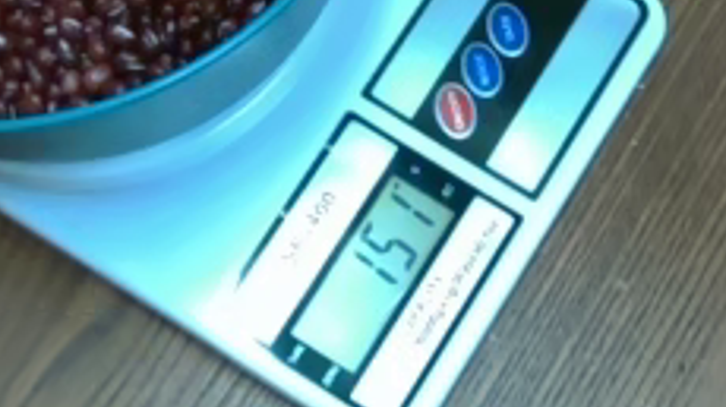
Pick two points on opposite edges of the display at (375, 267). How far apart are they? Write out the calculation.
Physical span: about 5.2 cm
Edges: (323, 356), (422, 190)
Span in pixels = sqrt((422 - 323)^2 + (356 - 190)^2) = 193 px
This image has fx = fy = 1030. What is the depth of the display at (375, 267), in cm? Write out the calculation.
Depth = focal length * physical span / span in pixels = 1030 * 5.2 / 193 = 27.8 cm
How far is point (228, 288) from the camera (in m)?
0.28
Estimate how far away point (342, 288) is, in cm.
27.3
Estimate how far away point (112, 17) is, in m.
0.25
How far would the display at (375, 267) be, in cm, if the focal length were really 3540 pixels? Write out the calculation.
Depth = focal length * physical span / span in pixels = 3540 * 5.2 / 193 = 95.4 cm
